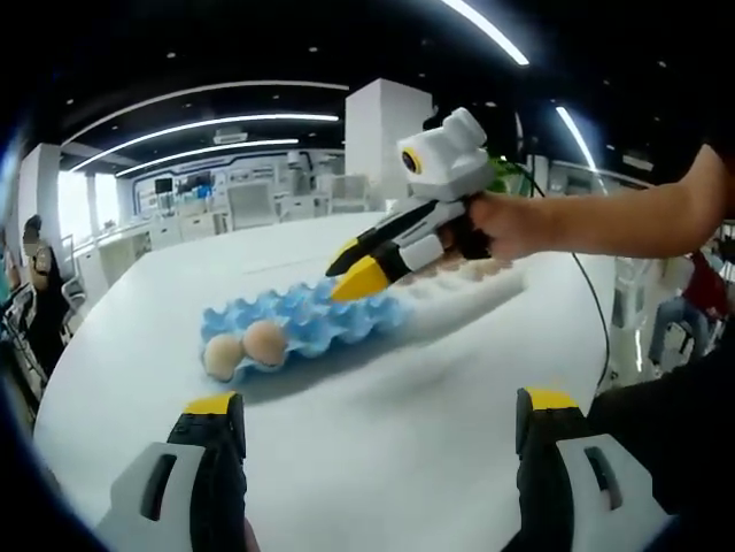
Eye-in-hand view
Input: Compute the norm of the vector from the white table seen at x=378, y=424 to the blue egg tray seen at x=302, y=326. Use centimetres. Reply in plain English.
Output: The estimated distance from the blue egg tray seen at x=302, y=326 to the white table seen at x=378, y=424 is 13.2 cm.
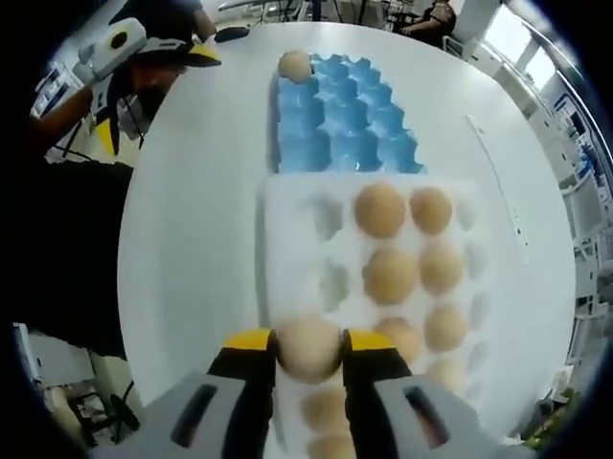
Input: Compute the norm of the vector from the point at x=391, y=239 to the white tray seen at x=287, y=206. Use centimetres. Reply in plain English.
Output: The estimated distance from the white tray seen at x=287, y=206 to the point at x=391, y=239 is 8.5 cm.
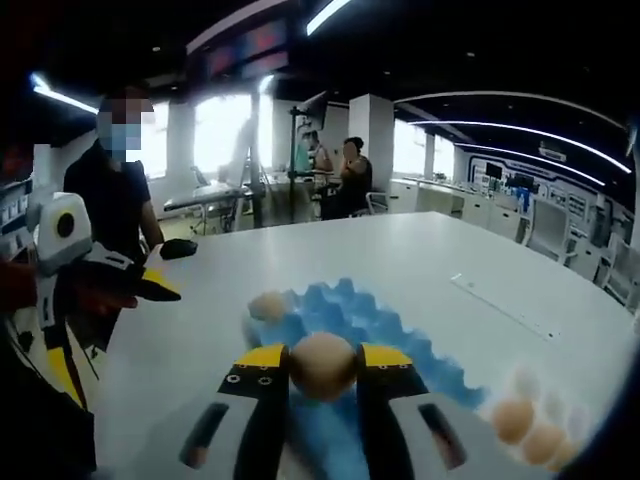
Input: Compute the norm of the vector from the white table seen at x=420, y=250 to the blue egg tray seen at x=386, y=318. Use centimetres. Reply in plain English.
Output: The estimated distance from the blue egg tray seen at x=386, y=318 to the white table seen at x=420, y=250 is 32.9 cm.
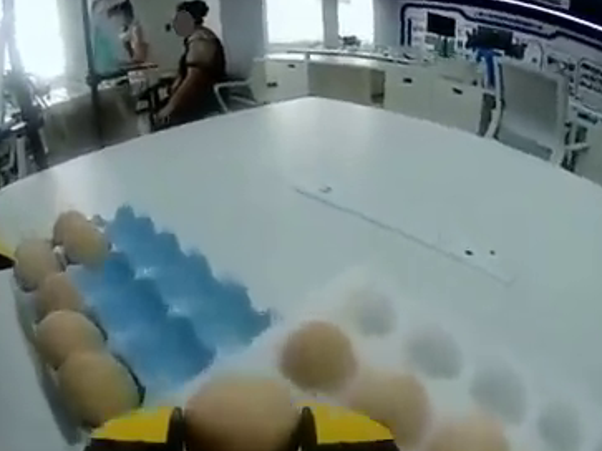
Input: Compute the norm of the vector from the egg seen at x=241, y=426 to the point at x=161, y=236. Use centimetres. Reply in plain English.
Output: The estimated distance from the point at x=161, y=236 to the egg seen at x=241, y=426 is 23.1 cm.
